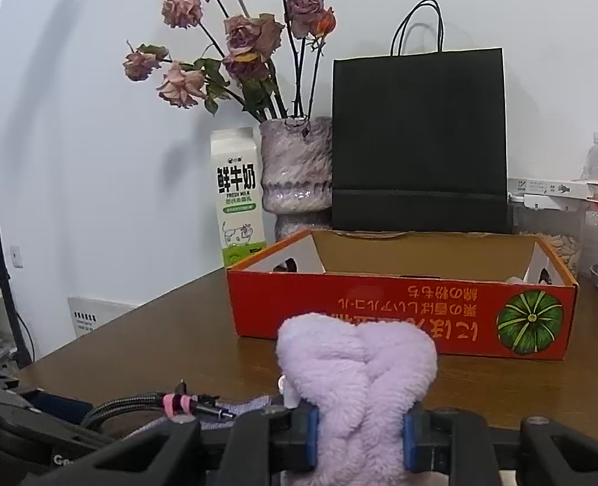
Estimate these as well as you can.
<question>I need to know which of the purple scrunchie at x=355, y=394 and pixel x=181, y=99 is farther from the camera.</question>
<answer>Pixel x=181, y=99 is farther.</answer>
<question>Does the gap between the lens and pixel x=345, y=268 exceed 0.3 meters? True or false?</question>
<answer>true</answer>
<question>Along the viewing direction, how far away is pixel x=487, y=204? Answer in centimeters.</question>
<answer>The depth is 51.3 centimeters.</answer>
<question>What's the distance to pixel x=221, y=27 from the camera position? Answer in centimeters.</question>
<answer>Roughly 77.8 centimeters from the viewpoint.</answer>
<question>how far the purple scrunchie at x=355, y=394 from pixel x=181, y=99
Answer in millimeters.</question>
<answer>About 567 millimeters.</answer>
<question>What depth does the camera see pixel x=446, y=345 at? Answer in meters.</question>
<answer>Approximately 0.341 meters.</answer>
